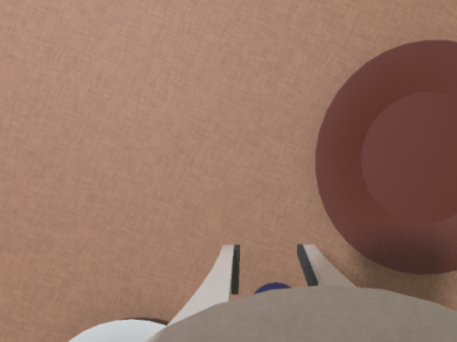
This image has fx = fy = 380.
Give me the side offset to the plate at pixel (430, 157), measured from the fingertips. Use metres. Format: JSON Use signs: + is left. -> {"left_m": -0.190}
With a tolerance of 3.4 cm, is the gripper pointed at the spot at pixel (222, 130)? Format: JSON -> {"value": false}
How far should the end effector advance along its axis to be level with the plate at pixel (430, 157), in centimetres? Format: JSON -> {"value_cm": 24.7}
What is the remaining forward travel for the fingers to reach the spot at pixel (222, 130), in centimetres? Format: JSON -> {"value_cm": 24.3}
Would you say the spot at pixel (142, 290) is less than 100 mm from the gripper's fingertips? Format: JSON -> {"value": false}
